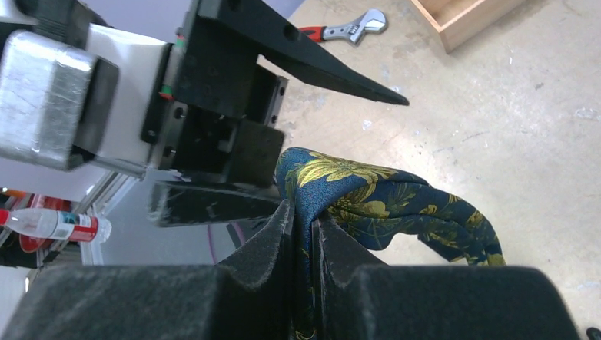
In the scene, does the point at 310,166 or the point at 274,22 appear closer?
the point at 310,166

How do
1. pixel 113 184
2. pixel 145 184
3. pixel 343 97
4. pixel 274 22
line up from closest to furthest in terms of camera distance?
pixel 274 22, pixel 343 97, pixel 145 184, pixel 113 184

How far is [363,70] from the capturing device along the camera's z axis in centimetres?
56.9

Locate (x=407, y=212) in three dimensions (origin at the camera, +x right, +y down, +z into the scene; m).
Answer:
(0.054, 0.022, 0.167)

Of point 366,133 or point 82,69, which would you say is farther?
point 366,133

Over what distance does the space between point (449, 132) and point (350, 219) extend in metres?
0.366

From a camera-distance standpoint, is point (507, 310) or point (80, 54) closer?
point (507, 310)

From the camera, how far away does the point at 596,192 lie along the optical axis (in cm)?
35.1

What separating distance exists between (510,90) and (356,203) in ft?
1.291

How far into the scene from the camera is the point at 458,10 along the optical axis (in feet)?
1.641

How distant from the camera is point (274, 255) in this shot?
0.083 meters

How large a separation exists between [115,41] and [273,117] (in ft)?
0.371

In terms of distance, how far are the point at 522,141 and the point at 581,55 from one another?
124mm

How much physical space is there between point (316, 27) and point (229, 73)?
0.524 m

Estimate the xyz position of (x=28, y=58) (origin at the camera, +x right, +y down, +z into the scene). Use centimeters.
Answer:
(-8.9, -3.7, 11.0)

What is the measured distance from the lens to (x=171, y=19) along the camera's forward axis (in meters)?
0.668

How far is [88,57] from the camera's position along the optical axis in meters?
0.118

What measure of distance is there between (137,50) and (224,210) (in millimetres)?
86

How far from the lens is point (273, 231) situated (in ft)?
0.337

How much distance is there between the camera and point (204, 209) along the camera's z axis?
16.9 centimetres

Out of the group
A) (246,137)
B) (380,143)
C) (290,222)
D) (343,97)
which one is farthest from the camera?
(343,97)

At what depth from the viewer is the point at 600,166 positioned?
1.165ft

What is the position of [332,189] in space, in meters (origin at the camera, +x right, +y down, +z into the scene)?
(0.012, 0.007, 0.124)
